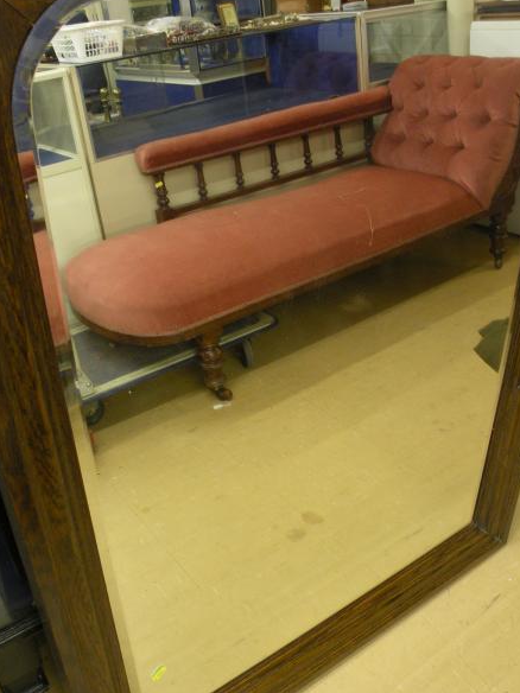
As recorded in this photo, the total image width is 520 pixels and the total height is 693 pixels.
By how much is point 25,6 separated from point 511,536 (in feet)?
4.25

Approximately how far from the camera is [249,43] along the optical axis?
82 cm

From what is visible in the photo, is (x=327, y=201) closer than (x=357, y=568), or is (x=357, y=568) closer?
(x=327, y=201)

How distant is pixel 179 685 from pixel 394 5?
1090mm

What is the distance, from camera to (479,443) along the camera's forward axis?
1.30 meters

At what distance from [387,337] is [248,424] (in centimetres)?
31

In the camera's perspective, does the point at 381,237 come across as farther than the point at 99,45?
Yes

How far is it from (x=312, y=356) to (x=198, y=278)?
30 centimetres

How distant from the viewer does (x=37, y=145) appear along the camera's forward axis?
24.2 inches

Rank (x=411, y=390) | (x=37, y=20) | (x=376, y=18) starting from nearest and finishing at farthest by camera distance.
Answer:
(x=37, y=20), (x=376, y=18), (x=411, y=390)

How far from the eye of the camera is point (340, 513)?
1.34 m

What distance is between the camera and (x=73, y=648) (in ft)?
2.79

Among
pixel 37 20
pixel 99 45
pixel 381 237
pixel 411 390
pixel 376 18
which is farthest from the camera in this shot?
pixel 411 390

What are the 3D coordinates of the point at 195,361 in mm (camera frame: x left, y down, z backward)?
(100, 22, -1041)

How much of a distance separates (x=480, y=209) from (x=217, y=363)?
0.54 meters

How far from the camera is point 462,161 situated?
1127mm

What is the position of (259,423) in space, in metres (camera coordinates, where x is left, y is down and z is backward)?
(0.00, 0.13, -1.18)

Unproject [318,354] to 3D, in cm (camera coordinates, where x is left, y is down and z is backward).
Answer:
(-10, 1, -117)

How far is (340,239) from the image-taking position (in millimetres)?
1076

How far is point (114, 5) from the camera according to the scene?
63cm

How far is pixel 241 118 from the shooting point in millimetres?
876

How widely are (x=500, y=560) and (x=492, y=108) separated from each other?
0.86 m
